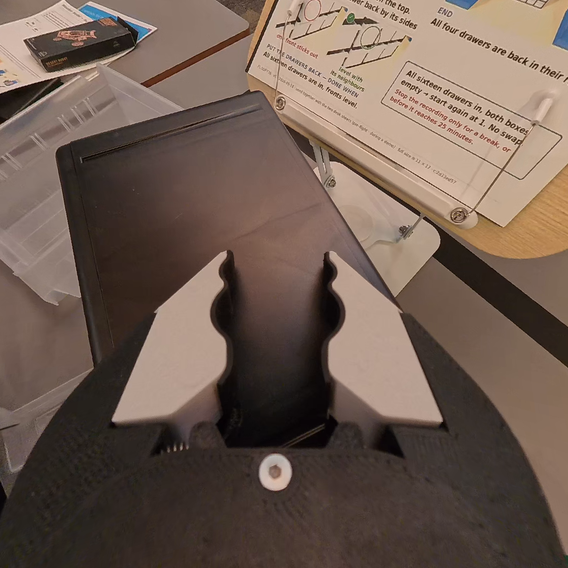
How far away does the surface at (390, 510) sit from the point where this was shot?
About 1.8 inches
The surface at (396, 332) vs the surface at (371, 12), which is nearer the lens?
The surface at (396, 332)
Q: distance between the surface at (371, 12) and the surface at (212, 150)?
About 7.2 inches
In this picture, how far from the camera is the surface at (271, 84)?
About 10.9 inches
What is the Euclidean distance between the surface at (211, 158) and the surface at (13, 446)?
About 15.5 inches
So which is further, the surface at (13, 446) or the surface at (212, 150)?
The surface at (13, 446)
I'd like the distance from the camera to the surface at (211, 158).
About 7.5 inches
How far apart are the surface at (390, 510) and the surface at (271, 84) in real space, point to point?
About 13.1 inches
